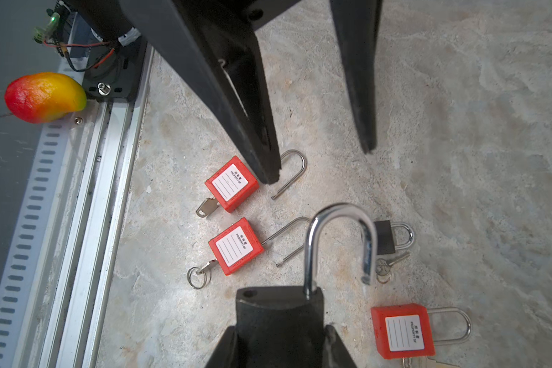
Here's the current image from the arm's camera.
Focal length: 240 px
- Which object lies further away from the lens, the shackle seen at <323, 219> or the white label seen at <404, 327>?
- The white label
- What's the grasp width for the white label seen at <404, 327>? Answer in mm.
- 30 millimetres
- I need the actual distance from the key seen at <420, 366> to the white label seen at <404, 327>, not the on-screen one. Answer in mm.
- 46 millimetres
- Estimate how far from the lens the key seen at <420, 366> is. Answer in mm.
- 230 millimetres
